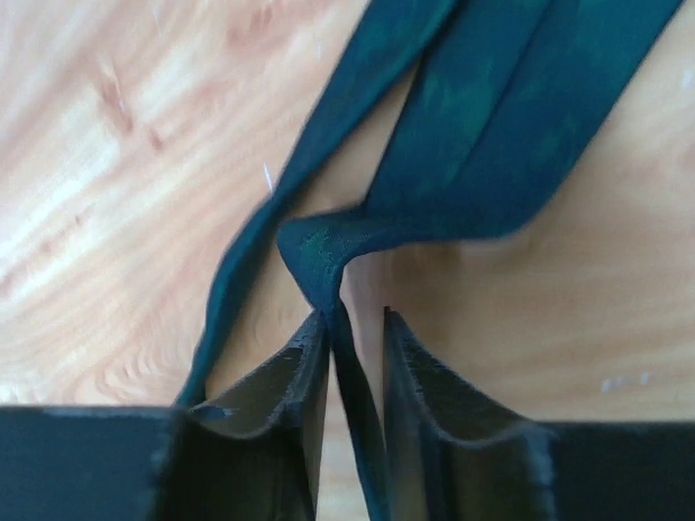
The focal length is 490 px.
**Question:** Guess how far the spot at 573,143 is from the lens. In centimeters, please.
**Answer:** 12.3

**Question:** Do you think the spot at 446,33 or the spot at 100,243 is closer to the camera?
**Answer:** spot at 446,33

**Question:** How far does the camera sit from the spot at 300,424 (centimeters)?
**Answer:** 6.9

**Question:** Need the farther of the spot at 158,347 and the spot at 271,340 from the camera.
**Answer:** spot at 158,347

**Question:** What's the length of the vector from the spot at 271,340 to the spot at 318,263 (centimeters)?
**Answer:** 6.9

